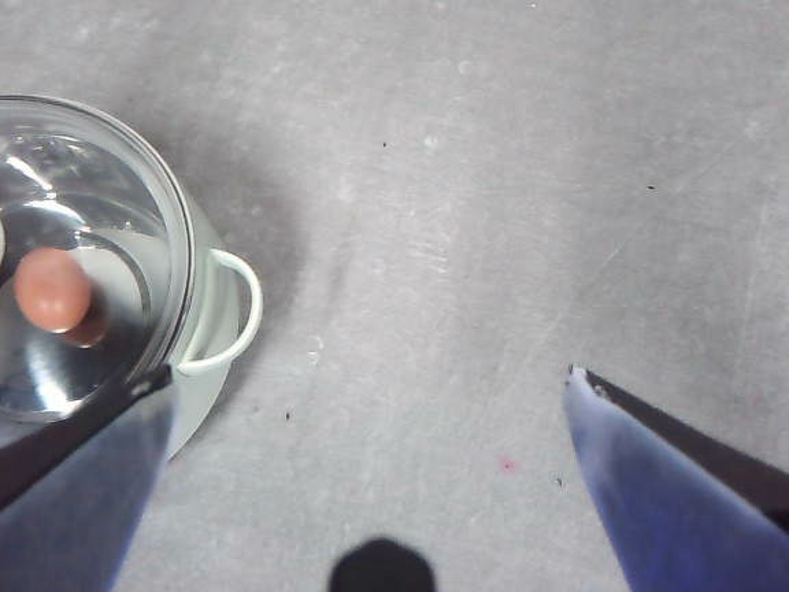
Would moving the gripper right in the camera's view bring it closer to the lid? No.
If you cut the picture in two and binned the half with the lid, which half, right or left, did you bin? Left.
